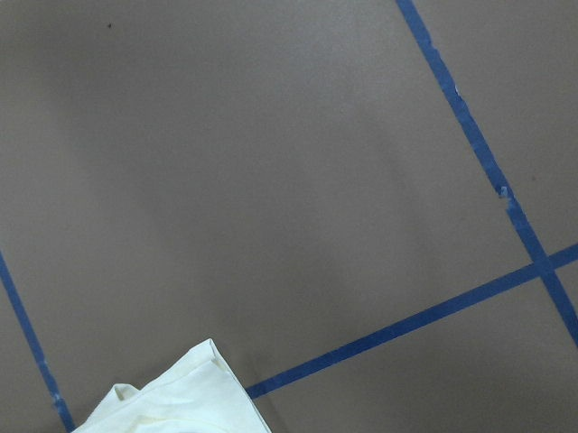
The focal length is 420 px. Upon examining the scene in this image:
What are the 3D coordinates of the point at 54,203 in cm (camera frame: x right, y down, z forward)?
(-20.4, -1.0, 36.1)

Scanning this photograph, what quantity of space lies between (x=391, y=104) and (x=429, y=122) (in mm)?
31

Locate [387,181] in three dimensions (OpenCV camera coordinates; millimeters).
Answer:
(72, -25, 309)

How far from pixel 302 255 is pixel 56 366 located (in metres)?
0.235

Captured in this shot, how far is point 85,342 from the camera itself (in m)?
0.353

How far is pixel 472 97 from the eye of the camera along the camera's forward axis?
0.979 ft

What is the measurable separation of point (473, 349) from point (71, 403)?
328 millimetres

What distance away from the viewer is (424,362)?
0.990ft

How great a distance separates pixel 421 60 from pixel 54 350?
0.381 meters

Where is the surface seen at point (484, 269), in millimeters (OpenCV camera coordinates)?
(137, 38, 295)

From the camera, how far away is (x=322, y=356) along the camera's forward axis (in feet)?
1.033

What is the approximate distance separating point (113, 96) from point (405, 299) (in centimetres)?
28.8

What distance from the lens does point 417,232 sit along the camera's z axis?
304mm

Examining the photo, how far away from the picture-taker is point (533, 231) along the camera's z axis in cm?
28.9

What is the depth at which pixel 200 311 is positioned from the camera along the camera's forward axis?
0.334 metres

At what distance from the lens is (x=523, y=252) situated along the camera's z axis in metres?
0.291

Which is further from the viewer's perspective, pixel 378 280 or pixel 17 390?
pixel 17 390

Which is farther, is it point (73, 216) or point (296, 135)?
point (73, 216)

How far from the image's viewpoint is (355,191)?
0.313 meters

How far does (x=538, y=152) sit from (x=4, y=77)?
0.445 meters

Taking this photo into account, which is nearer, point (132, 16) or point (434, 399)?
point (434, 399)
